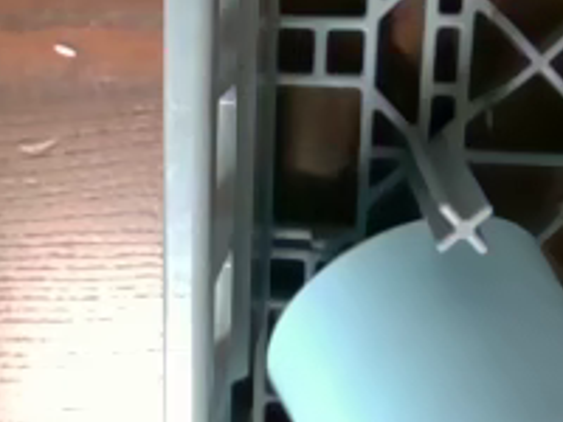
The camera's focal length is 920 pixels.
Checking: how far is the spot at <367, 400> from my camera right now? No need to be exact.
20 centimetres.
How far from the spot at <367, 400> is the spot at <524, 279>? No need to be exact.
Just about 5 centimetres.
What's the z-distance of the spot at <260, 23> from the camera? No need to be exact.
The camera is 24 centimetres from the spot at <260, 23>.
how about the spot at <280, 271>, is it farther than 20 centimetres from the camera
yes
